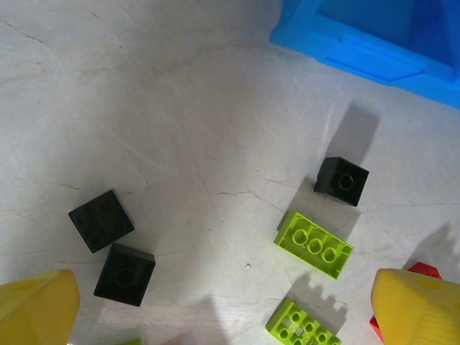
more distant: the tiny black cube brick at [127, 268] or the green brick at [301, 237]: the green brick
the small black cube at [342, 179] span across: 3.7 cm
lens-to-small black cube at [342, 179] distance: 25.1 cm
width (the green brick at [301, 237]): 3.1 cm
